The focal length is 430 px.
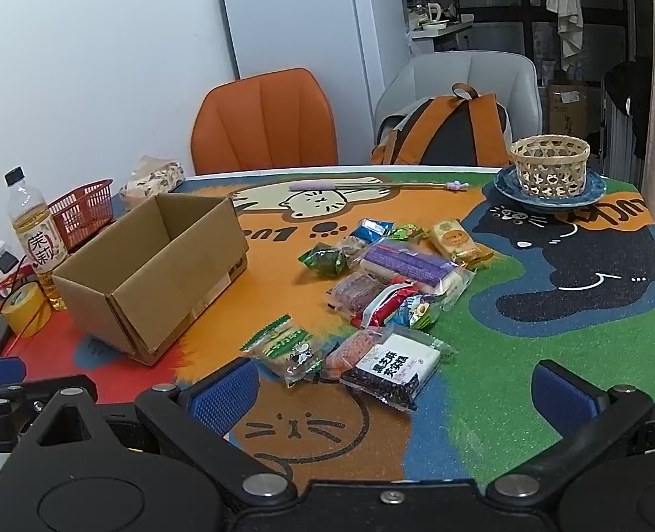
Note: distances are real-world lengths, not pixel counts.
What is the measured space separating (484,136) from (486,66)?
0.806 ft

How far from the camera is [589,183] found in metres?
0.52

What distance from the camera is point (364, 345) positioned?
37.1 centimetres

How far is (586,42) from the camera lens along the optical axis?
2478 mm

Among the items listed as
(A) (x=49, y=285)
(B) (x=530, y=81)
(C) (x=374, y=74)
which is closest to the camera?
(A) (x=49, y=285)

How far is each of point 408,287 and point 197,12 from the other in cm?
131.4

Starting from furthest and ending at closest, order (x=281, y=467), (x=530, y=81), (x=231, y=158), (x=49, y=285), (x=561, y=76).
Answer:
(x=561, y=76) > (x=231, y=158) > (x=530, y=81) > (x=49, y=285) > (x=281, y=467)

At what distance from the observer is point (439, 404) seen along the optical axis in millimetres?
322

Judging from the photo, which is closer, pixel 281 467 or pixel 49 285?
pixel 281 467

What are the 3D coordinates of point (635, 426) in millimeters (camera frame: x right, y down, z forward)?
(60, 33, 65)

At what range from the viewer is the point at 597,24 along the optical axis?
2.37 meters

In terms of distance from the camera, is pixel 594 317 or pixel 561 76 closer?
pixel 594 317

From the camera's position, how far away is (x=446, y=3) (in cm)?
268.0

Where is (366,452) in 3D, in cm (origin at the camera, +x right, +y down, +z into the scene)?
(2.6, 14.0, 30.1)

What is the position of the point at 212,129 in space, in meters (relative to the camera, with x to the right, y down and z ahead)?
(-0.388, -0.441, 1.329)

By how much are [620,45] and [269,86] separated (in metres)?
2.82

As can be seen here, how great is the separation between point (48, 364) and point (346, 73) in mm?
1194

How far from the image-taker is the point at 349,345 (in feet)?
1.21

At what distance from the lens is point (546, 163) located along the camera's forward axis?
0.48m

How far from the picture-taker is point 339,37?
123.7cm

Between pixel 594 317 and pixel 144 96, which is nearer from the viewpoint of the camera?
pixel 594 317

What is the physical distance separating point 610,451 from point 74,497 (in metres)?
0.09

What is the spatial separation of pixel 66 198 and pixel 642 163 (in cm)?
210.2
